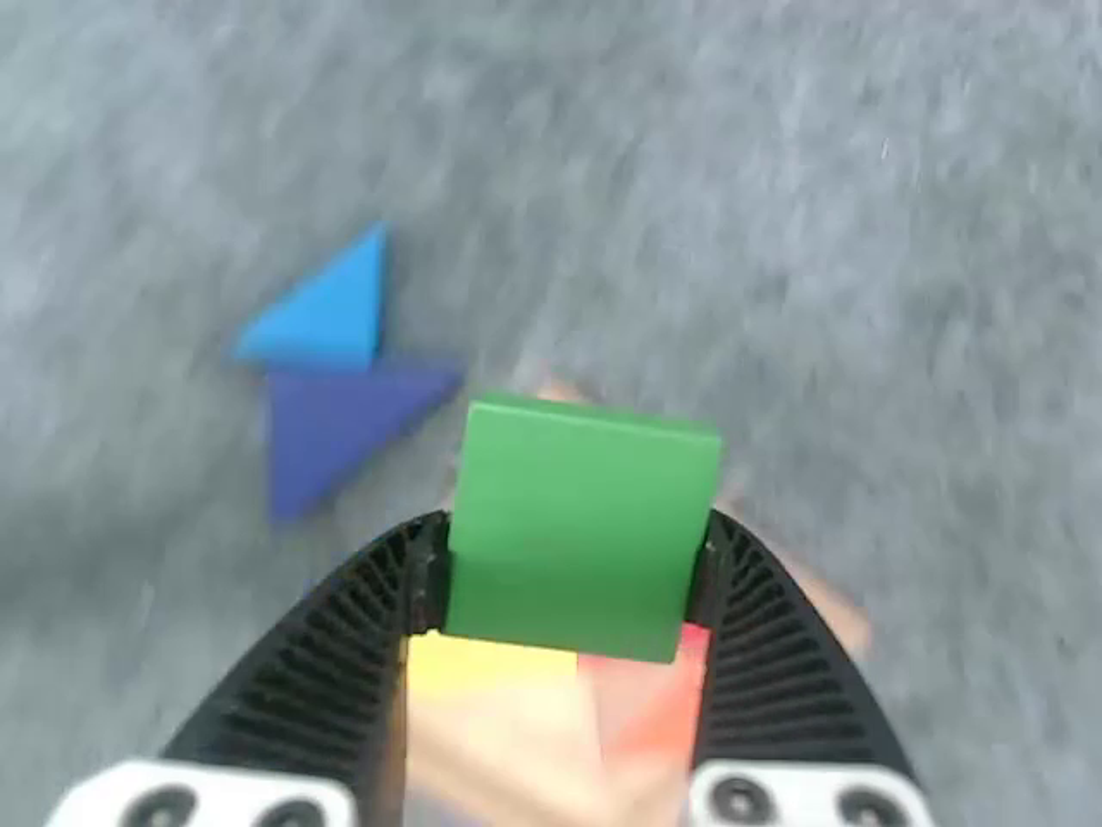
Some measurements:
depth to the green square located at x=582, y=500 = 117 mm
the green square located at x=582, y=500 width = 37 mm
